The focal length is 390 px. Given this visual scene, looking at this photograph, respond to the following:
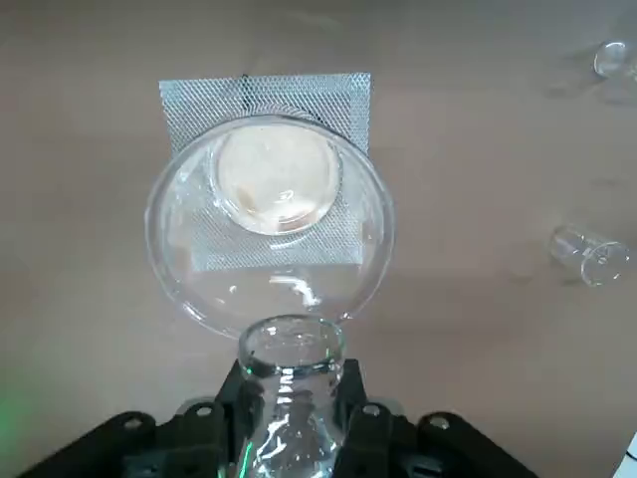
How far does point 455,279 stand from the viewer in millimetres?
449

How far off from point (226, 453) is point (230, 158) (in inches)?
7.01

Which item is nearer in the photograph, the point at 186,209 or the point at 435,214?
the point at 186,209

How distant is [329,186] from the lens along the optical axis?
0.840 ft

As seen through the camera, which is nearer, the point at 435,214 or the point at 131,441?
the point at 131,441

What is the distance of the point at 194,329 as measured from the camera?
1.458 ft

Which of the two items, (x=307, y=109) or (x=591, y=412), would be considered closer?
(x=307, y=109)

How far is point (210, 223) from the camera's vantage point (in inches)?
10.18

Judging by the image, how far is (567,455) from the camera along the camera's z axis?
1.951ft

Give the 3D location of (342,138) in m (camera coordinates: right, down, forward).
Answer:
(0.015, -0.065, 0.246)

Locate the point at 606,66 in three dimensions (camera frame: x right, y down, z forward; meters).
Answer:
(0.277, -0.168, 0.370)

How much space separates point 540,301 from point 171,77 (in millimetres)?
480

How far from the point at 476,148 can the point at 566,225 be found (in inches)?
5.91

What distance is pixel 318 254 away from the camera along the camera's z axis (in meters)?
0.276

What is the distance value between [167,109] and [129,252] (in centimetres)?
22.3

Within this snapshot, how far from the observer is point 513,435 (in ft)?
1.857

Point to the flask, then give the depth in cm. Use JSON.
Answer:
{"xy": [290, 418], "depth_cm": 12.9}

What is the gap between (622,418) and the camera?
572mm
